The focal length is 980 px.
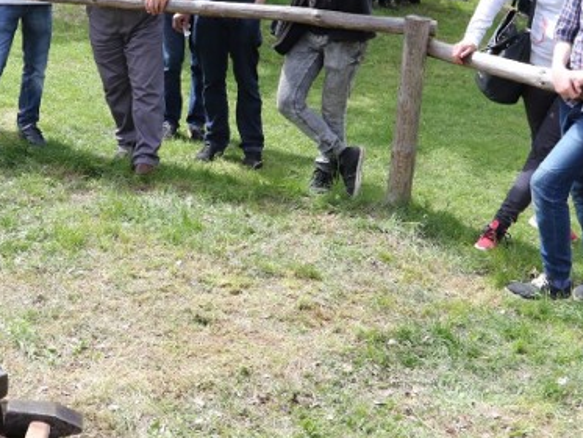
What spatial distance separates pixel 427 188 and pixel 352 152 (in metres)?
0.83

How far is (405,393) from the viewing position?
159 inches

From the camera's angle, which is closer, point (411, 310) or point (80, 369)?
point (80, 369)

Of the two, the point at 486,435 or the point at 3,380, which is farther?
the point at 486,435

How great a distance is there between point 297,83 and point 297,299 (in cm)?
157

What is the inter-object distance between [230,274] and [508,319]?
1.32m

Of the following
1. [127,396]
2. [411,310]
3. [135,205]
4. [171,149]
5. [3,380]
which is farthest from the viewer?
[171,149]

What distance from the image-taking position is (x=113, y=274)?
4.79 meters

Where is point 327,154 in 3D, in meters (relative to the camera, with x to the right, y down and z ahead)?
(0.21, -0.40, 6.05)

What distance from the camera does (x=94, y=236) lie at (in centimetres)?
519

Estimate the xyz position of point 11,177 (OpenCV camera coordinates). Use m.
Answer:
(-1.75, -0.26, 5.97)

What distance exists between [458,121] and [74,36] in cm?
442

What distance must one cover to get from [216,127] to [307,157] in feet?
2.67

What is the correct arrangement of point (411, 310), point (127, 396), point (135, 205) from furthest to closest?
point (135, 205), point (411, 310), point (127, 396)

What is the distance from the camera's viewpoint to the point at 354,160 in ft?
19.8

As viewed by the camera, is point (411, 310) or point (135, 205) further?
point (135, 205)

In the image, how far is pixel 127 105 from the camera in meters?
6.38

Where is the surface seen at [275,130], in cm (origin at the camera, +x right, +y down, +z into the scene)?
(-13, -70, 779)

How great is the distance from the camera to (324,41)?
570cm

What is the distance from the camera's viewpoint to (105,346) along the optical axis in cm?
416

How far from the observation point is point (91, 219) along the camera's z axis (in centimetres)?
539

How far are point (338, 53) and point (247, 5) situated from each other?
1.97ft

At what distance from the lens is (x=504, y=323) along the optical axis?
4.61m
